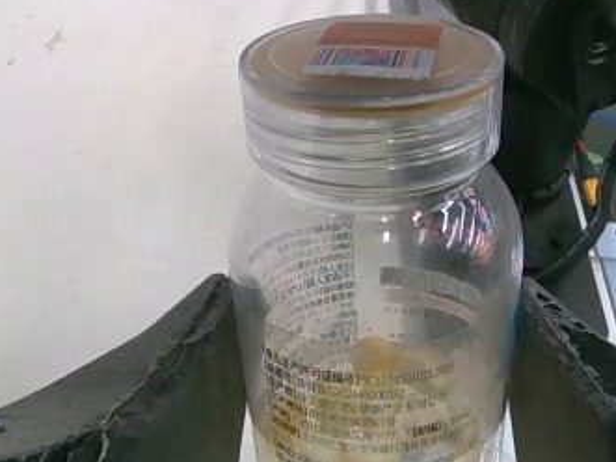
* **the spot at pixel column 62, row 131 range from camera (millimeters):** 327
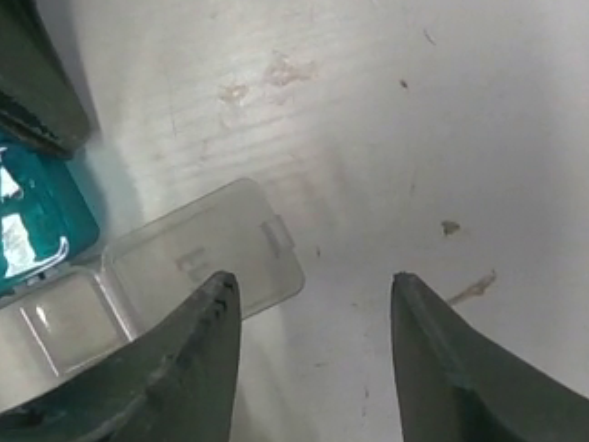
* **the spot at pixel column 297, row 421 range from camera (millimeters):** 178
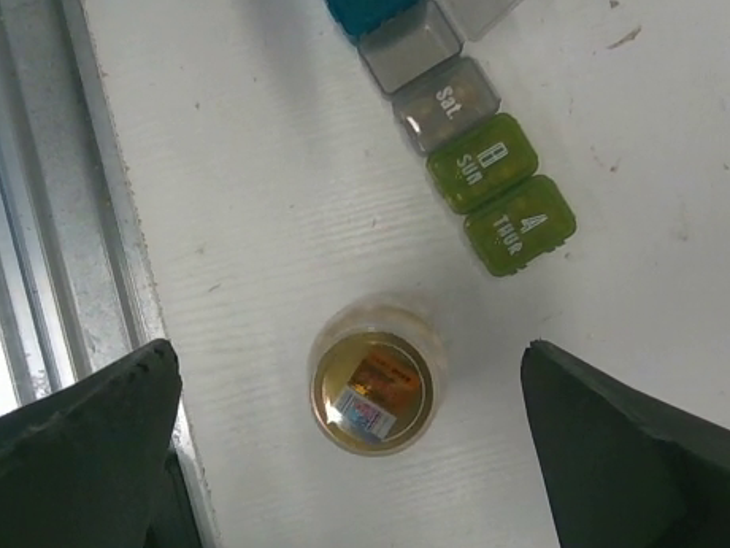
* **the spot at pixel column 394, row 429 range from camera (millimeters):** 181
